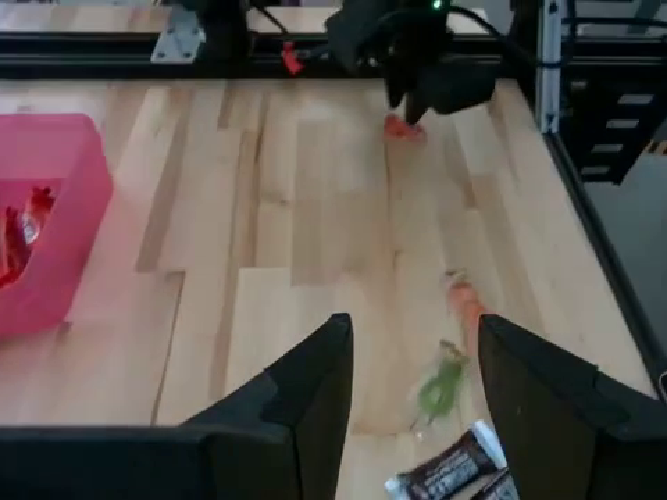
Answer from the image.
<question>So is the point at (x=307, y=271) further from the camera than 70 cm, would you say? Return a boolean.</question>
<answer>false</answer>
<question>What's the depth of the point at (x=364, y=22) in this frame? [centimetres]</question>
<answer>37.7 cm</answer>
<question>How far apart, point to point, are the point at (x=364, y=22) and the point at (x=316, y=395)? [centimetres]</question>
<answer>37.6 cm</answer>
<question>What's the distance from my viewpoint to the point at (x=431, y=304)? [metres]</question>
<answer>0.363 m</answer>
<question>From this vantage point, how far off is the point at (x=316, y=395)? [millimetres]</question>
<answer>67 mm</answer>
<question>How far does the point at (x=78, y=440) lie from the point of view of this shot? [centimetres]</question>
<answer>3.7 cm</answer>
